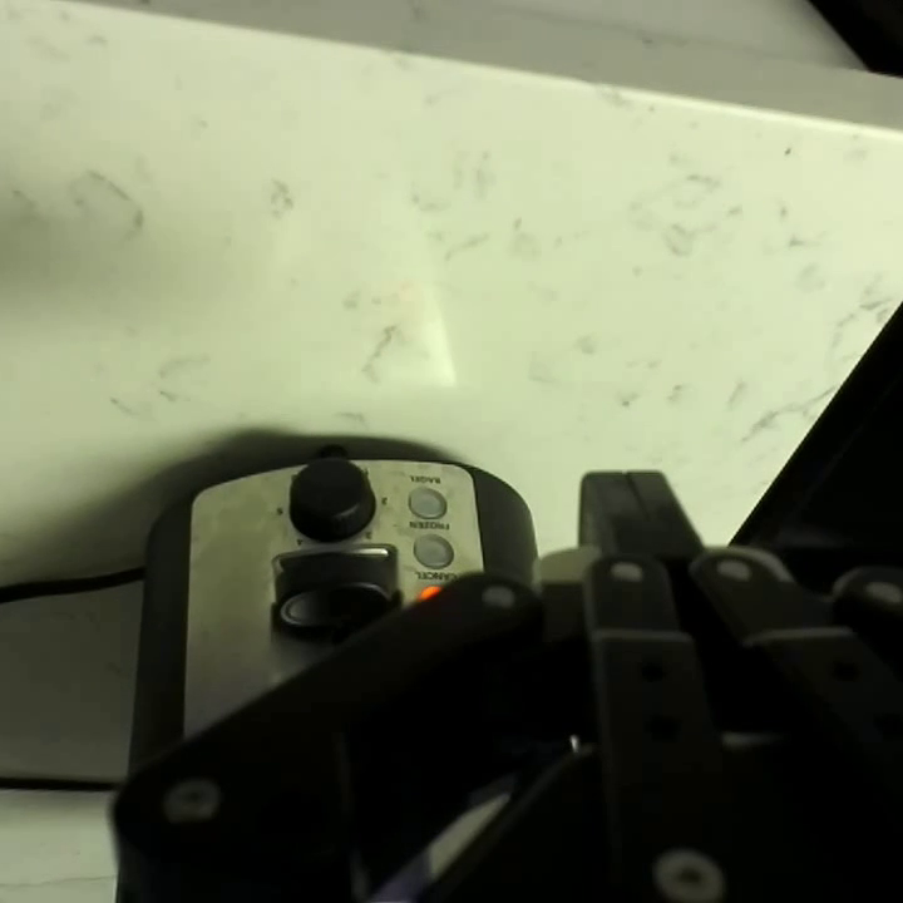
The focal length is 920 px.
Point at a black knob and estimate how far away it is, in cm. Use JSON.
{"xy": [330, 491], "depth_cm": 30.9}
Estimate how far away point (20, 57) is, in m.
0.225
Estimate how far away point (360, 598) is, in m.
0.300
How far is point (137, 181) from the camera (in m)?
0.256
